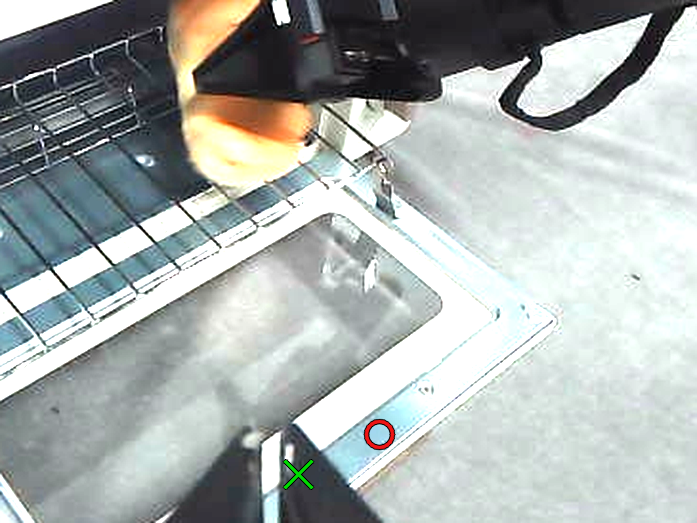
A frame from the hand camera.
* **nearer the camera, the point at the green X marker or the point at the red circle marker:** The point at the green X marker
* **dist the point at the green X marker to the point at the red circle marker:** 29 centimeters
